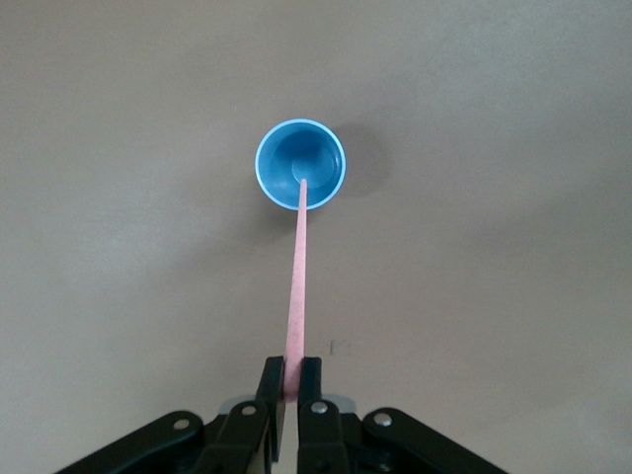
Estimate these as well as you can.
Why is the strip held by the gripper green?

The strip held by the gripper is actually pink, not green.

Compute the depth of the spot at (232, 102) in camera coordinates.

43.4 centimetres

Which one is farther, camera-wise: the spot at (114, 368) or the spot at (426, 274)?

the spot at (114, 368)

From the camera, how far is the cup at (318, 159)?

41.3 centimetres

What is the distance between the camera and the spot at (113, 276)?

49.0 centimetres

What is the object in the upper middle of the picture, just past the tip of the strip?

A blue cup

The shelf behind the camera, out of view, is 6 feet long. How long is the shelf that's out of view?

6 feet

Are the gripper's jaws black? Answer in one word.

Yes

